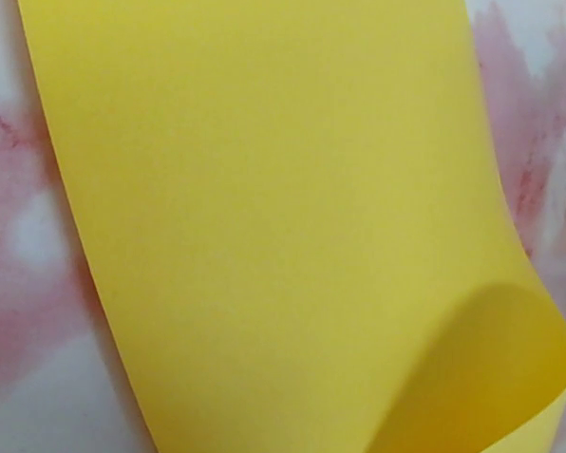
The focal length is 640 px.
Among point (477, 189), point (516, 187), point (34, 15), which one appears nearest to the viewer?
point (34, 15)

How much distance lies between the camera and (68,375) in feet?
0.224

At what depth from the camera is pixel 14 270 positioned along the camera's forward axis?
64 millimetres

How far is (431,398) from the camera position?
11.0 cm

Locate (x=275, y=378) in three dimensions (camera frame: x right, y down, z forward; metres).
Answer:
(-0.001, 0.021, 0.087)

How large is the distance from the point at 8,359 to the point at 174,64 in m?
0.040

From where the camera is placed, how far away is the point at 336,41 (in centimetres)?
9.6

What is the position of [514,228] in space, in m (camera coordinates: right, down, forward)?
(0.054, 0.000, 0.143)

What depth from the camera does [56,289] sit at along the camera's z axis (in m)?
0.068

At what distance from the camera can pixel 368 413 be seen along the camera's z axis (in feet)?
0.327

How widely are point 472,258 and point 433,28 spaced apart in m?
0.045

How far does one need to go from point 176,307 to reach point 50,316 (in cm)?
1.6

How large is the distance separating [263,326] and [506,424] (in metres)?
0.062

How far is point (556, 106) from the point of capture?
16.2 centimetres

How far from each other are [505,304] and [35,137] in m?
0.099

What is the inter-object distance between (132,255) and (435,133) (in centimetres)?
6.3

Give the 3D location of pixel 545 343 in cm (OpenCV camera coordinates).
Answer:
(5.7, 2.5, 13.1)

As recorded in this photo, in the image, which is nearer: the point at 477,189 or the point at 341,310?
the point at 341,310

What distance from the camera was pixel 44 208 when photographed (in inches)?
2.63

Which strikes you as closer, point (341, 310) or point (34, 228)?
point (34, 228)

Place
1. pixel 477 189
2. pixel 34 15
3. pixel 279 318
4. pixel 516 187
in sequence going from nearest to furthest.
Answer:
1. pixel 34 15
2. pixel 279 318
3. pixel 477 189
4. pixel 516 187

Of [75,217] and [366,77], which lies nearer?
[75,217]

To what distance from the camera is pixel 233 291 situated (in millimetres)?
83
